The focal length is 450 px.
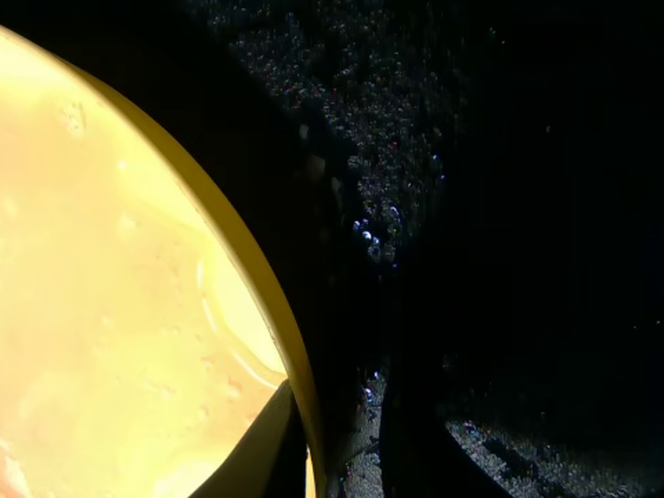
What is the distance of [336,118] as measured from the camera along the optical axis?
8.4cm

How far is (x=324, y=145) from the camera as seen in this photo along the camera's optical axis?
3.41 inches

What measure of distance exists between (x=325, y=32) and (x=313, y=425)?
0.074 metres

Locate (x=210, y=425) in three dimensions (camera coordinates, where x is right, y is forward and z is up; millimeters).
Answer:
(-31, 113, -44)

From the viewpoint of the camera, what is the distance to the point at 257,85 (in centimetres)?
8.7

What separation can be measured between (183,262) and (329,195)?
1.47 inches

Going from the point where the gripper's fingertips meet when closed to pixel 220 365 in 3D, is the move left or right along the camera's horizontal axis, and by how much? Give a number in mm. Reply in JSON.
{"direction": "left", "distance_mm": 26}

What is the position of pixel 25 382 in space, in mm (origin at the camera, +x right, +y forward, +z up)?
(-92, 133, -40)

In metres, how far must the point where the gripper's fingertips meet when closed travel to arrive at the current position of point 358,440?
0.014

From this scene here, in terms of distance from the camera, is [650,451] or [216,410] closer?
[650,451]

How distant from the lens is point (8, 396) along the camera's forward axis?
0.138 m

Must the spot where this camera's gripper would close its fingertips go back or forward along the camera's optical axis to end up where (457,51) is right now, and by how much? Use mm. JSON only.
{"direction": "back", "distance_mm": 21}

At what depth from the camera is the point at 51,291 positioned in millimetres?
119

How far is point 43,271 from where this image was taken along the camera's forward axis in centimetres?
11.8

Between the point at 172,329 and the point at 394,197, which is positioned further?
the point at 172,329

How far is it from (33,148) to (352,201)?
0.258 ft

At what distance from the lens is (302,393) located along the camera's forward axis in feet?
0.286

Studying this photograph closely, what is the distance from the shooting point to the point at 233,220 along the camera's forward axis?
0.094 meters

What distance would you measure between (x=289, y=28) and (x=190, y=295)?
0.060 m

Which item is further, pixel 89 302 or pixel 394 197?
pixel 89 302

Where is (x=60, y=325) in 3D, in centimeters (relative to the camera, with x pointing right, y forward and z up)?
(-7.4, 12.1, -2.1)

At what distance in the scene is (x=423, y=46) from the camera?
0.247 feet

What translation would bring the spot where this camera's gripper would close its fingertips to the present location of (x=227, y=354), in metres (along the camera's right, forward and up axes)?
(-0.024, 0.009, 0.010)

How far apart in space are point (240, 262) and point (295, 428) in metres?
0.033
